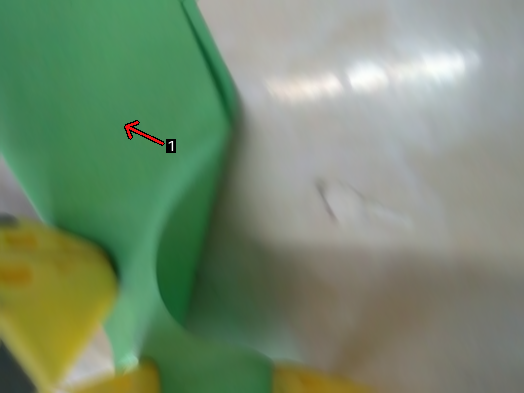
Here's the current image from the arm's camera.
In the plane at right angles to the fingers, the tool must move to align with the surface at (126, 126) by 2 centimeters to the left and 6 centimeters up.
